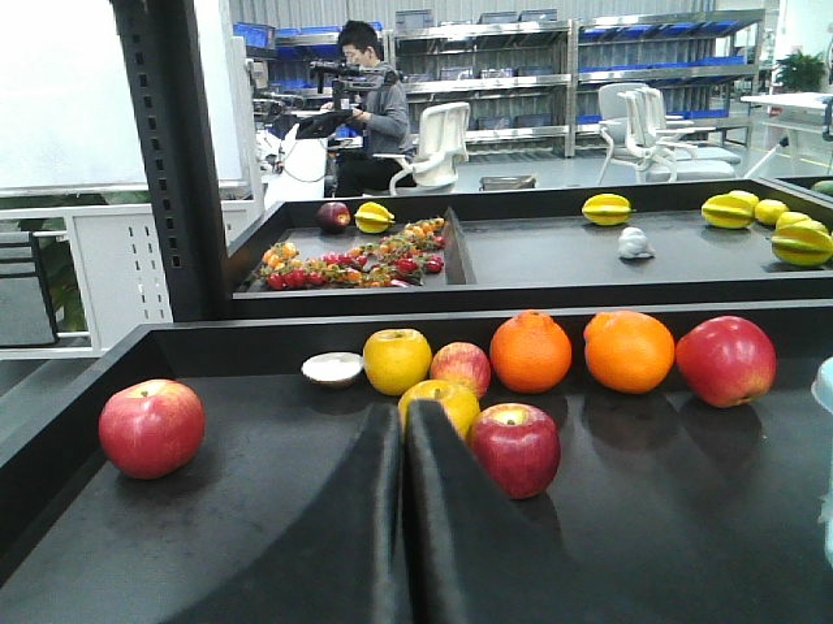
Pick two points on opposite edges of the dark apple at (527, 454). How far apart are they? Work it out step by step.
True span ≈ 8.2 cm
Edge pixels: (486, 409), (551, 480)
Span in pixels = √((551 − 486)² + (480 − 409)²) = 96 px
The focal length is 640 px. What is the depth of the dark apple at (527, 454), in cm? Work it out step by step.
Distance from the camera = focal length × true span ÷ span in pixels = 640 × 8.2 ÷ 96 = 54.7 cm
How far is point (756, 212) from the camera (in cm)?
143.8
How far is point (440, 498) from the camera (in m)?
0.083
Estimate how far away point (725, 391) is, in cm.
68.4
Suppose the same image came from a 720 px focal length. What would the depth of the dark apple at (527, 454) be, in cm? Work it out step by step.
Distance from the camera = focal length × true span ÷ span in pixels = 720 × 8.2 ÷ 96 = 61.5 cm
